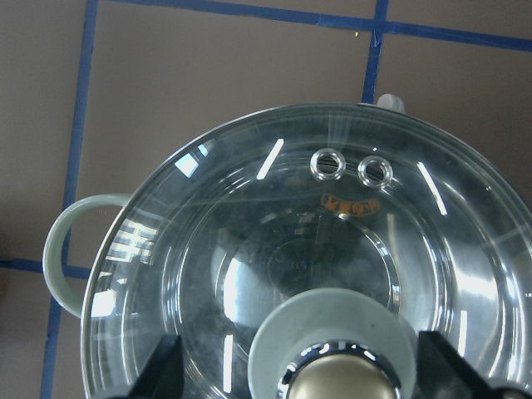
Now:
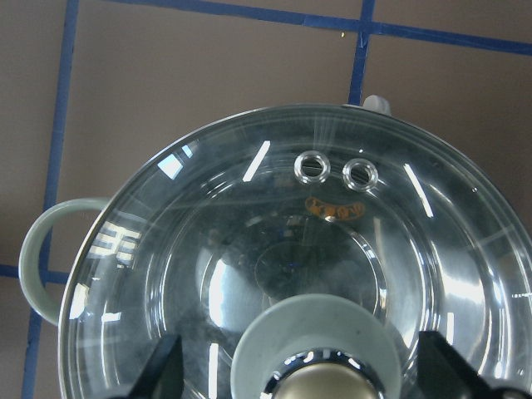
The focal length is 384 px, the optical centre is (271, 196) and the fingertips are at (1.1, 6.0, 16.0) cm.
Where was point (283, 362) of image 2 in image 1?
[299, 353]
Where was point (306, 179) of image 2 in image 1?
[322, 176]
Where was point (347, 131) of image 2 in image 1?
[361, 129]
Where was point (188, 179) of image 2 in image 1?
[206, 176]
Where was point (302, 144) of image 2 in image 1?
[317, 142]
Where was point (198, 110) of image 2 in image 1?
[214, 109]
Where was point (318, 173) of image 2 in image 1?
[334, 170]
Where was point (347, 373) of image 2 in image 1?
[362, 364]
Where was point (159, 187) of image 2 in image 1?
[176, 185]
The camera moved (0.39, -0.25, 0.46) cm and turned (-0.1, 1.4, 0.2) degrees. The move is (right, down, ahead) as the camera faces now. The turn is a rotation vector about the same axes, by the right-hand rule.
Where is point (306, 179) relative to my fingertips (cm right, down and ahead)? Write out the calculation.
Same point in image 1: (322, 176)
Lens distortion: small
Without the rotation = (322, 176) rotated by (0.1, -1.4, -0.2) degrees = (312, 175)
Shift in x = 312 - 306 = 6 px, too small to triangulate
Estimated depth ≈ 22.1 cm
Right of the camera = (x - centre x) · depth / focal length = (306 - 271) · 22.1 / 384 = 2.0 cm
Down from the camera = (y - centre y) · depth / focal length = (179 - 196) · 22.1 / 384 = -1.0 cm
From the fingertips = (right, down, depth) - fingertips = (2.0, -1.0, 22.1) - (1.1, 6.0, 16.0) = (0.9, -7.0, 6.1) cm
Between the fingers? no
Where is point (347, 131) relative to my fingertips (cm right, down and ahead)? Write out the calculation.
Same point in image 1: (361, 129)
Lens distortion: small
Without the rotation = (361, 129) rotated by (0.1, -1.4, -0.2) degrees = (351, 128)
Shift in x = 351 - 347 = 4 px, too small to triangulate
Estimated depth ≈ 19.5 cm
Right of the camera = (x - centre x) · depth / focal length = (347 - 271) · 19.5 / 384 = 3.9 cm
Down from the camera = (y - centre y) · depth / focal length = (131 - 196) · 19.5 / 384 = -3.3 cm
From the fingertips = (right, down, depth) - fingertips = (3.9, -3.3, 19.5) - (1.1, 6.0, 16.0) = (2.8, -9.3, 3.5) cm
Between the fingers? no
